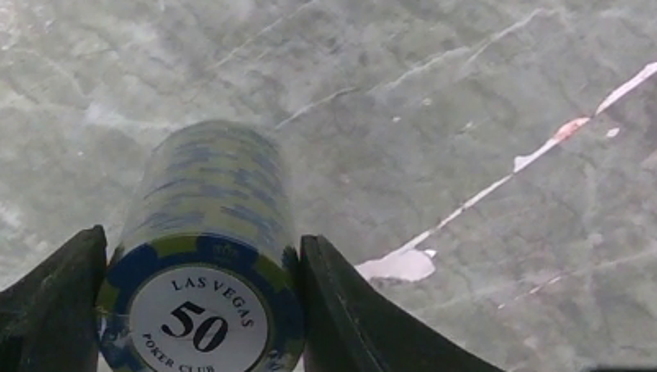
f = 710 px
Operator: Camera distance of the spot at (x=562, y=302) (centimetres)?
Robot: 22
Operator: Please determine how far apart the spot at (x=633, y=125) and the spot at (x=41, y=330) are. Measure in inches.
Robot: 7
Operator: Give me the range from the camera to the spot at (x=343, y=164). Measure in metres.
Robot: 0.19
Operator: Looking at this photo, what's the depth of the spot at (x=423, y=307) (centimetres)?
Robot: 22
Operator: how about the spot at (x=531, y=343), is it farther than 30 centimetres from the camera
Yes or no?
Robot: No
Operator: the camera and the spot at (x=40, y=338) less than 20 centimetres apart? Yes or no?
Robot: Yes
